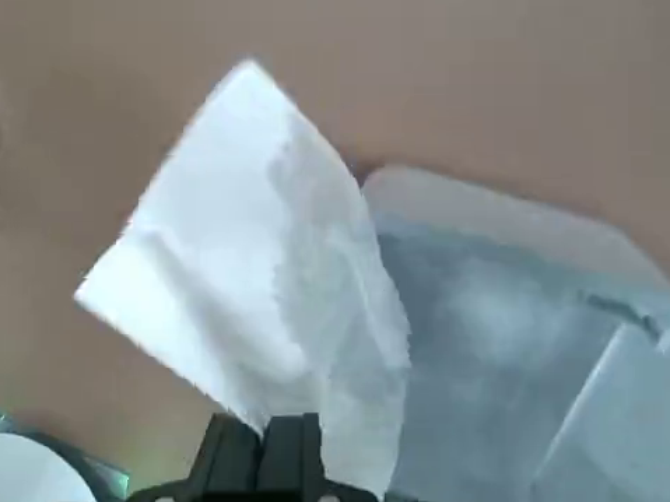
the small white crumpled paper tissue located at [252, 269] distance from lens:
14.7 centimeters.
true distance the small white crumpled paper tissue located at [252, 269] to the spot at pixel [456, 45]:
19.7 centimeters.
the spot at pixel [590, 232] distance from lens:
27.5 centimeters.
the spot at pixel [67, 288] distance to camera:
39.0 centimeters.
depth of the spot at pixel [79, 334]:
40.4 centimeters.
distance to the spot at pixel [31, 90] minus distance to the spot at pixel [456, 45]:
5.5 centimeters.
Euclidean distance the spot at pixel [31, 90] to the spot at pixel [590, 232]:
34.4 centimeters.
depth of the spot at pixel [339, 126]:
31.2 centimeters.
